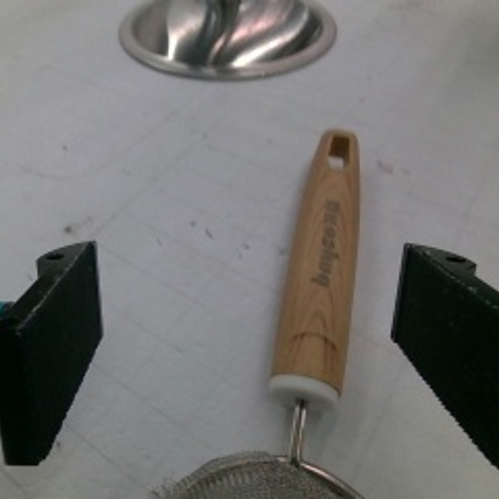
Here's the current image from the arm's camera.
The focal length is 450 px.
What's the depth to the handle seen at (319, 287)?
Roughly 14.7 cm.
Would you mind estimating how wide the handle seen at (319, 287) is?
Roughly 2.2 cm.
